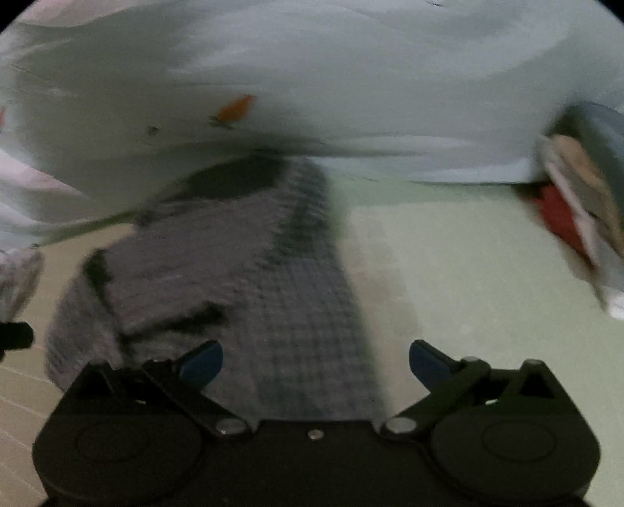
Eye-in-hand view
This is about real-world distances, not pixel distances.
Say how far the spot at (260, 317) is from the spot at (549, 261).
360 millimeters
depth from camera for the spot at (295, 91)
266 millimeters
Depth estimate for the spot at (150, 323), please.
220 millimeters
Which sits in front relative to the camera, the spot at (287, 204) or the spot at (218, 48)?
the spot at (218, 48)
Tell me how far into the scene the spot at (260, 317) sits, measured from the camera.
225 millimeters
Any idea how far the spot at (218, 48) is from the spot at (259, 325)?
265 millimeters
